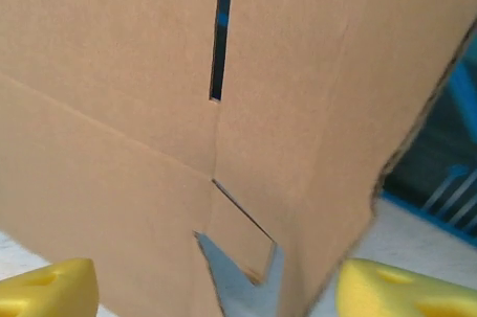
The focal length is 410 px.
Q1. Exercise: find the lateral displacement from the fingertips to the cardboard seen at (x=33, y=109).
A1. It comes to 125 millimeters left.

Q2. gripper pushed 130 millimeters where it points... still short of the cardboard seen at (x=33, y=109)?
A2. Yes

